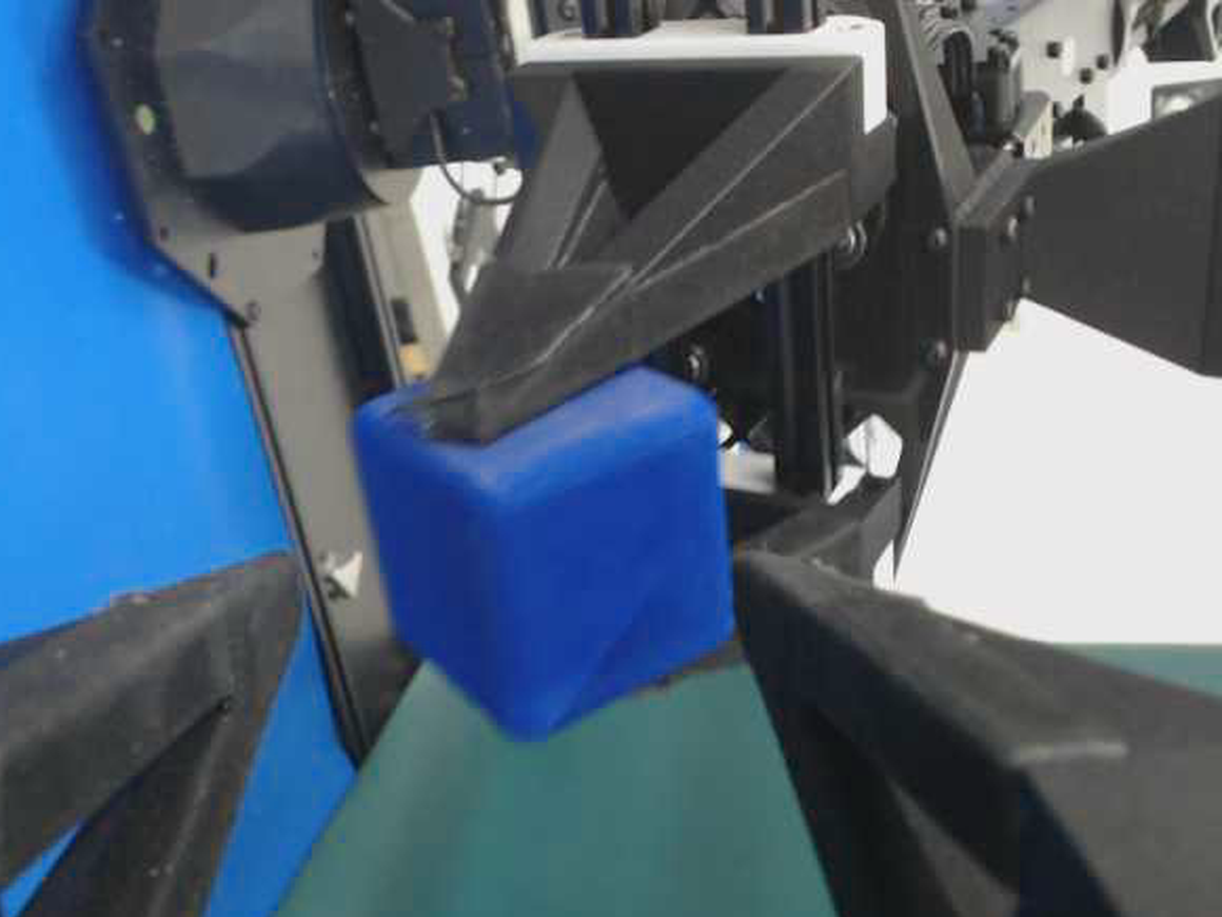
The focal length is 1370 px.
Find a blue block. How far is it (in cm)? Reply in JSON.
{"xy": [555, 557], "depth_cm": 17.4}
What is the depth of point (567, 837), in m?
0.709
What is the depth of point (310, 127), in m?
0.564
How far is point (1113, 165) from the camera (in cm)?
25.2
